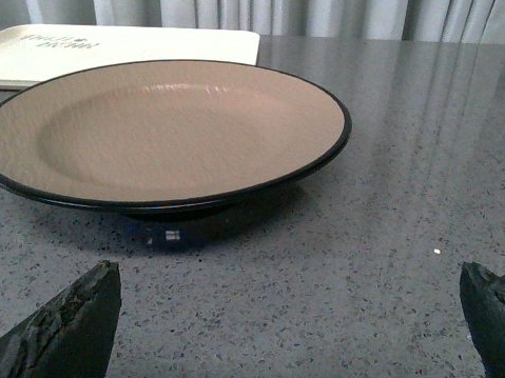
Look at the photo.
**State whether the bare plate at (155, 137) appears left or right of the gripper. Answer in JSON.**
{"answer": "left"}

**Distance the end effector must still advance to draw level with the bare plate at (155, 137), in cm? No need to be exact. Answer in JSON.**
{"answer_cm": 20}

